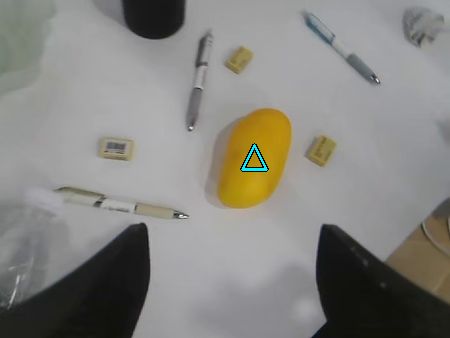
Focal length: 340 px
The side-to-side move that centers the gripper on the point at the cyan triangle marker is 25mm right.
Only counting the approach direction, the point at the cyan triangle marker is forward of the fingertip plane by 220mm.
